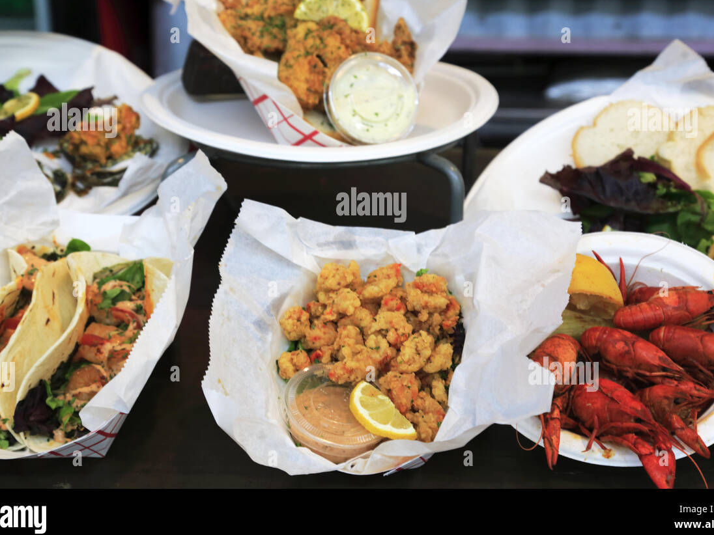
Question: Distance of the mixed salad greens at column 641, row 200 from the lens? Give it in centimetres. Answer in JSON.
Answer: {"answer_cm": 74.1}

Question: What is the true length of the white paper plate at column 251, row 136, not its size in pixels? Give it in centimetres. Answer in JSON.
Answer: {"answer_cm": 26.2}

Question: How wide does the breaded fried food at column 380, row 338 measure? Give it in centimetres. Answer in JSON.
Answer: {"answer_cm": 10.4}

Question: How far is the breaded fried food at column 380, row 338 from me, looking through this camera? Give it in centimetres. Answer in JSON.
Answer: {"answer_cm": 61.5}

